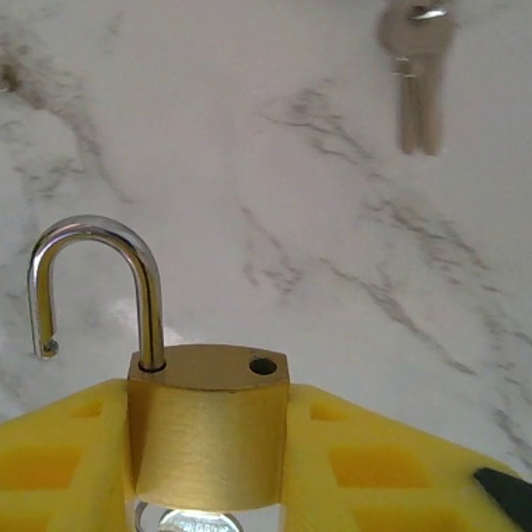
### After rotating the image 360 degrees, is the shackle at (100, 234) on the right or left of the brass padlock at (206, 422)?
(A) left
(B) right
(A) left

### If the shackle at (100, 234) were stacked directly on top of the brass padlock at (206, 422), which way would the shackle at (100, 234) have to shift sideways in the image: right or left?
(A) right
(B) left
(A) right

